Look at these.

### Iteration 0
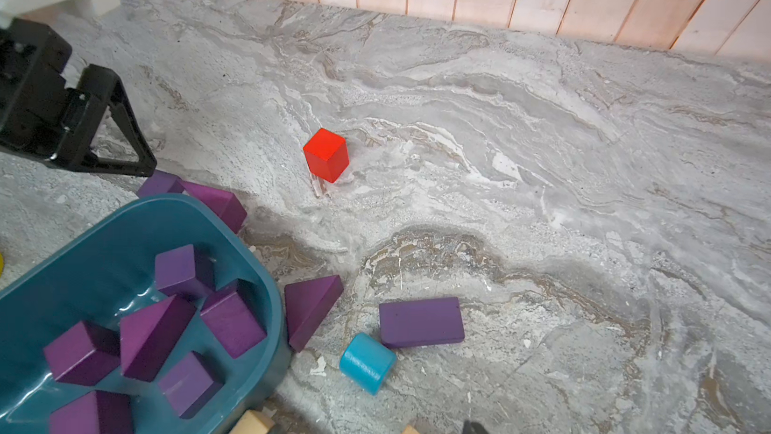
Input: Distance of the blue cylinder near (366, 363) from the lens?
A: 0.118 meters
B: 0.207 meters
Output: B

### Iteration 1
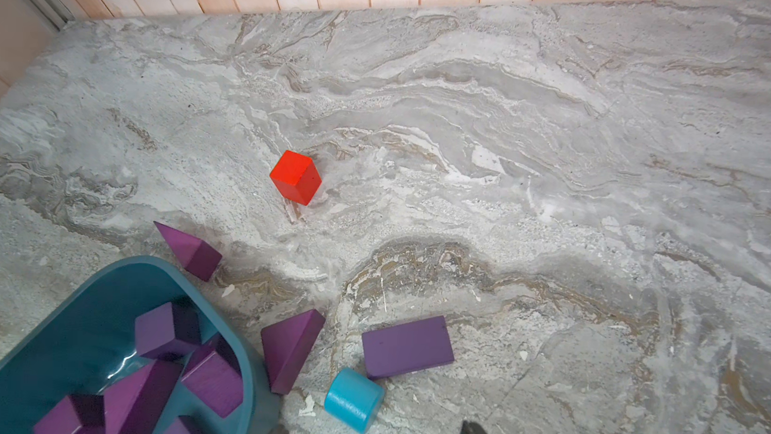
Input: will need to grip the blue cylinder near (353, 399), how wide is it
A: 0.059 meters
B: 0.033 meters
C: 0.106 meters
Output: B

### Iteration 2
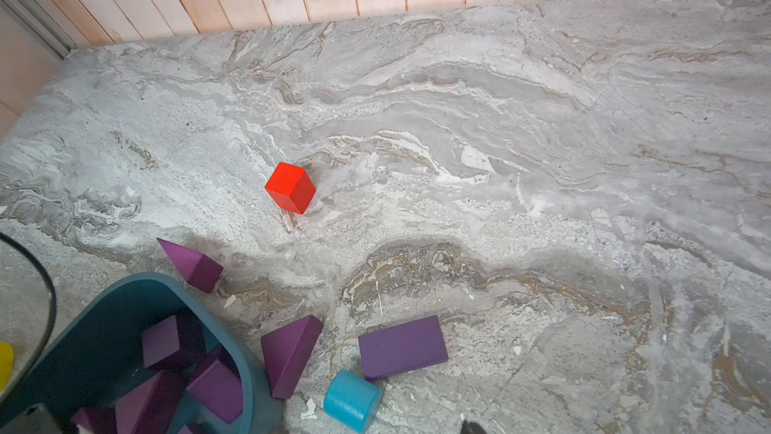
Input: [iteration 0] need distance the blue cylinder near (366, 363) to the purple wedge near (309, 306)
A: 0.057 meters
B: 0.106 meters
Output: A
